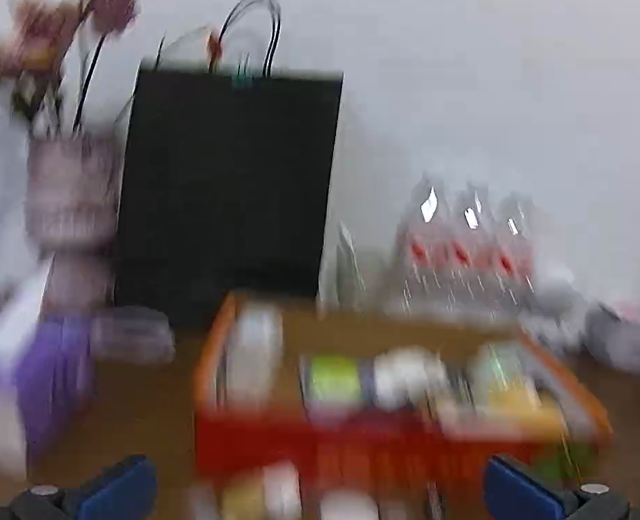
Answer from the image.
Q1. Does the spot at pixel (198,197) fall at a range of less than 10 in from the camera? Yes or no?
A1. No.

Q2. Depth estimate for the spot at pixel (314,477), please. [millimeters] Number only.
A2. 345

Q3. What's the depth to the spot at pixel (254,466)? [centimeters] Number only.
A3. 34.2

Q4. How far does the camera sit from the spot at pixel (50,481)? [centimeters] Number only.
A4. 31.3

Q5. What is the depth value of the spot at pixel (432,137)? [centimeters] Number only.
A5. 69.3

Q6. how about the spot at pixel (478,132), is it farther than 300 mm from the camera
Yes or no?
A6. Yes.

